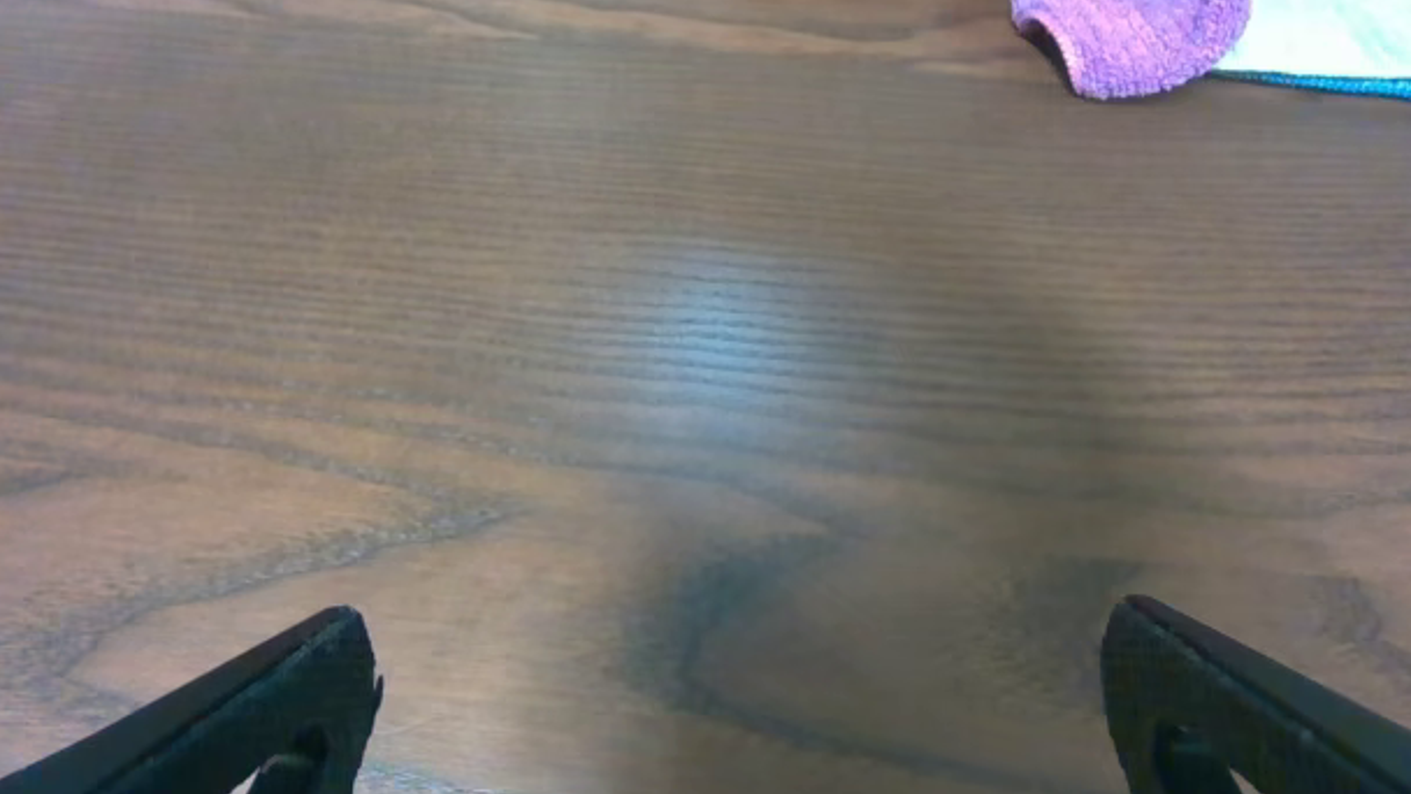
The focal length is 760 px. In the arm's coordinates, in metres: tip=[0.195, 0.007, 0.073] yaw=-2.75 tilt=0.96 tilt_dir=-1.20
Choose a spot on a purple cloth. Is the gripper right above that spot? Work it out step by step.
Purple cloth: pixel (1142, 29)
Spot straight below the gripper: (707, 733)
Error right in the picture ≈ 0.147 m
Error up in the picture ≈ 0.222 m
Picture right, in the arm's axes = (cos(yaw), sin(yaw)) = (cos(-2.75), sin(-2.75)) = (-0.924, -0.382)
Picture up, in the arm's axes = (-sin(yaw), cos(yaw)) = (0.382, -0.924)
Move = error right · picture right + error up · picture up = 0.147 · (-0.924, -0.382) + 0.222 · (0.382, -0.924) = (-0.051, -0.261) m
New position = tip + move = (0.195, 0.007) + (-0.051, -0.261) = (0.144, -0.254) m
Distance to move = √((-0.051)² + (-0.261)²) = 0.266 m
Lined up (within 0.02 m)? 0.266 ≥ 0.02, so no
